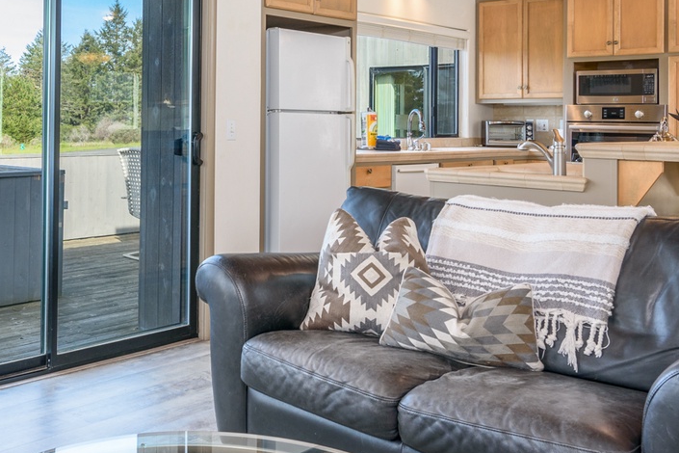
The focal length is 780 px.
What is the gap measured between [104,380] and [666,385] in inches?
91.5

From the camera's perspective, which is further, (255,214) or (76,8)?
(255,214)

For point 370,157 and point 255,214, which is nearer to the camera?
point 255,214

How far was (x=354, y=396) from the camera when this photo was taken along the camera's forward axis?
2256 millimetres

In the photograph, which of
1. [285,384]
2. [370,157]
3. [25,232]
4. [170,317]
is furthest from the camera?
[370,157]

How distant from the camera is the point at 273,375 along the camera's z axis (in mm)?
2471

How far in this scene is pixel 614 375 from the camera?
94.8 inches

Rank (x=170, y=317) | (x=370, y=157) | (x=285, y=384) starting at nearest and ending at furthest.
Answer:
(x=285, y=384)
(x=170, y=317)
(x=370, y=157)

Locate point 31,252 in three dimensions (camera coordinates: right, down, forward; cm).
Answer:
(-138, 13, 337)

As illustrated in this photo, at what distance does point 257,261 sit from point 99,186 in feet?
4.13

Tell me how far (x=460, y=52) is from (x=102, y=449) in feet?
21.2

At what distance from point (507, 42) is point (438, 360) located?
18.7 ft

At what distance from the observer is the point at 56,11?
10.7 feet

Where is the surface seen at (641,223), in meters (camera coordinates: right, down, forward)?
(0.86, -0.03, 2.59)

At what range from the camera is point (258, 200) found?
14.5 ft

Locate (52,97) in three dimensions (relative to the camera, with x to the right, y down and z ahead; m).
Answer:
(-1.28, -0.57, 3.32)

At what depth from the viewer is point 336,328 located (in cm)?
265

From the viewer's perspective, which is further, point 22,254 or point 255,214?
point 255,214

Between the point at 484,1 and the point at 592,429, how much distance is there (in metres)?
6.31

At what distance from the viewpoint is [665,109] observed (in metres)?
6.66

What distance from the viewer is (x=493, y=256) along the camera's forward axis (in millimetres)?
2633

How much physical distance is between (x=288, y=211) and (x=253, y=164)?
0.38m

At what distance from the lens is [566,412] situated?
2.02 meters
